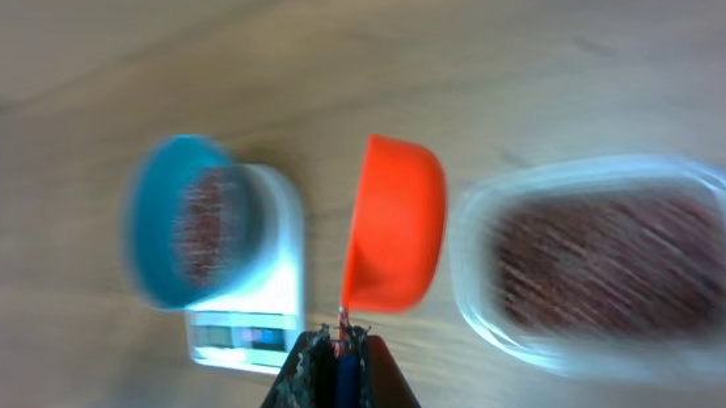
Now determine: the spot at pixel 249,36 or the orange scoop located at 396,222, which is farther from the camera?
the spot at pixel 249,36
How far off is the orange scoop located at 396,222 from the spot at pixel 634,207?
roughly 21.8 centimetres
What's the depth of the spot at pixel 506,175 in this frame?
roughly 34.8 centimetres
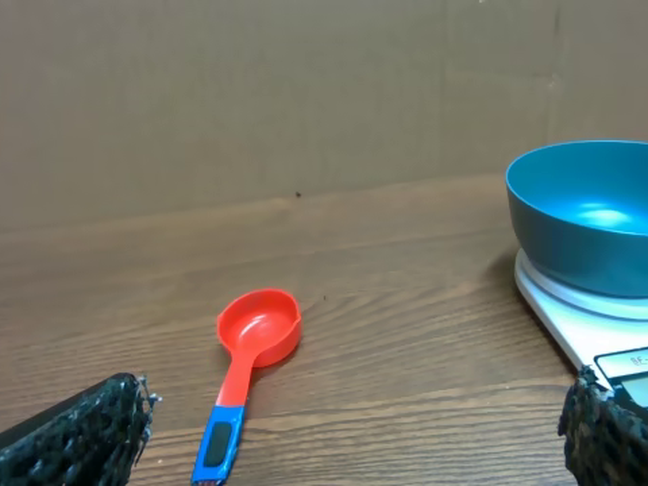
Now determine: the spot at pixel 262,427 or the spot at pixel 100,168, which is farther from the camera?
the spot at pixel 100,168
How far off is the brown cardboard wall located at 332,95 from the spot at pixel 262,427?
roughly 41.0 centimetres
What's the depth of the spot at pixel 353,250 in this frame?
roughly 47.1 centimetres
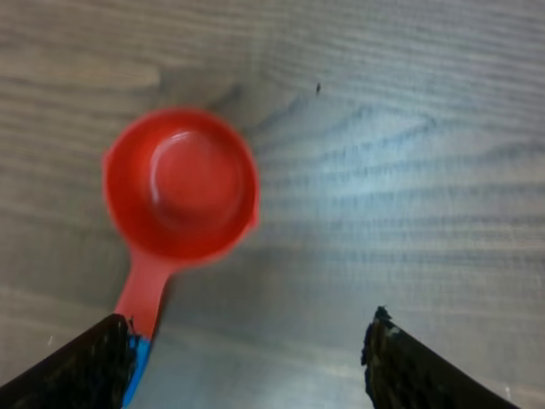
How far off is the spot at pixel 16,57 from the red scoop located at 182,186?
roughly 10.3 centimetres
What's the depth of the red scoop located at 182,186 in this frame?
roughly 17.2 centimetres
